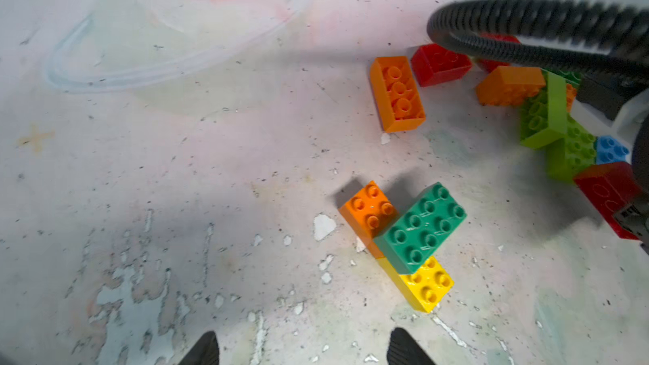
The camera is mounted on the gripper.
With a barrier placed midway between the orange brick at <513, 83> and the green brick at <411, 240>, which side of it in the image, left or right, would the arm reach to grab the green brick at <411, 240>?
left
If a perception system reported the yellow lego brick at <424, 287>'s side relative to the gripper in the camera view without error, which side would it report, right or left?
right
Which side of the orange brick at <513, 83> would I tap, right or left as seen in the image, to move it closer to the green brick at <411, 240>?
right
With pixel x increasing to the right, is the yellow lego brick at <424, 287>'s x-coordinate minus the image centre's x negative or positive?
positive
